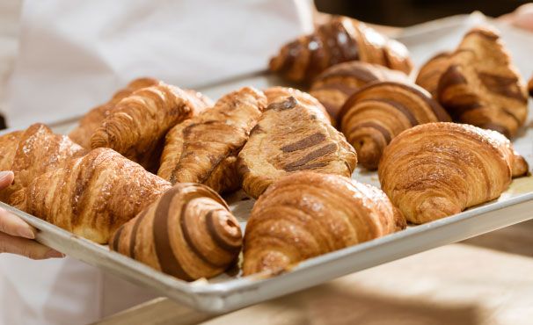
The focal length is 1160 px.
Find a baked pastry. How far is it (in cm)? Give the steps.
Pixel: (313, 220)
Endpoints: (244, 238), (389, 201)
Size in the image = sqrt((389 - 244)^2 + (238 - 201)^2) = 150 px
True size ≈ 10.4 cm
Depth = focal length * true size / size in the image = 1160 * 10.4 / 150 = 80.4 cm
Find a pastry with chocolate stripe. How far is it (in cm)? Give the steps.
Pixel: (338, 51)
Endpoints: (271, 60), (401, 44)
Size in the image = sqrt((401 - 271)^2 + (60 - 44)^2) = 131 px
True size ≈ 14.4 cm
Depth = focal length * true size / size in the image = 1160 * 14.4 / 131 = 127.5 cm
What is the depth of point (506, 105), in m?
1.09
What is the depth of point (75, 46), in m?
1.32
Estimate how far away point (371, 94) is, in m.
1.04
